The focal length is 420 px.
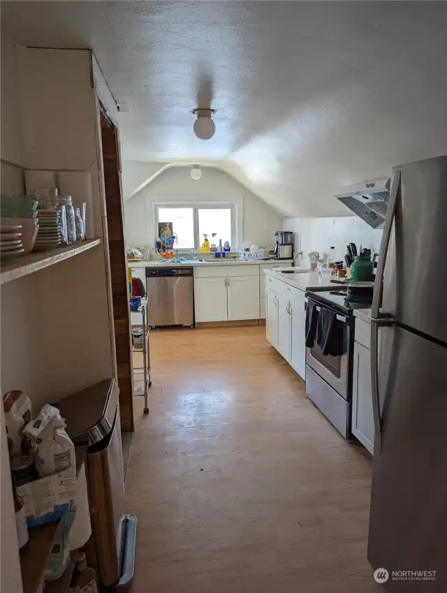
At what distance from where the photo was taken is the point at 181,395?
3441 millimetres

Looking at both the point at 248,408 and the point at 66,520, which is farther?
the point at 248,408

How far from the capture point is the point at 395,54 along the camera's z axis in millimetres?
1661

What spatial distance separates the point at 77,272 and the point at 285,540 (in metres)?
1.54

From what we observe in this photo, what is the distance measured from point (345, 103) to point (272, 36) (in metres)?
0.79

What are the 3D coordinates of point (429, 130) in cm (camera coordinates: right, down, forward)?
(103, -82, 207)

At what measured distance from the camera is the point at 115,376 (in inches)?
81.0

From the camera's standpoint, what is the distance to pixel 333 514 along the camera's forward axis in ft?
6.73

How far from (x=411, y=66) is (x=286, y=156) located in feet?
6.09

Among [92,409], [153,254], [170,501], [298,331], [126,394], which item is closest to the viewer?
[92,409]

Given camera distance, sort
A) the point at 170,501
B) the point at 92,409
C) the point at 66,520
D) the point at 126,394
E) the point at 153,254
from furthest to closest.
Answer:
the point at 153,254 → the point at 126,394 → the point at 170,501 → the point at 92,409 → the point at 66,520

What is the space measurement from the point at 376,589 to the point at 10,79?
2.47 meters

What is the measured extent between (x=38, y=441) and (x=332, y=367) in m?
2.12

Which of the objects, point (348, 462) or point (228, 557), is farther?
point (348, 462)

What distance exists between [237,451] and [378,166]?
2054 millimetres

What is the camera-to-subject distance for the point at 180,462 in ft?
8.25

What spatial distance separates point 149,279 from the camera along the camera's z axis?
5277 mm

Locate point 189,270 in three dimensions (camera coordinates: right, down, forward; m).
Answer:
(-0.43, -0.33, 5.30)

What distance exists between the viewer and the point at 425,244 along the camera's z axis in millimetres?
1255

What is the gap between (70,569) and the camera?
1354 millimetres

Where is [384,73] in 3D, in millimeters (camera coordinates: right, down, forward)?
(703, -973, 1816)

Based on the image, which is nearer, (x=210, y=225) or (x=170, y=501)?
(x=170, y=501)

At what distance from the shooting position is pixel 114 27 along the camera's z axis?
60.2 inches
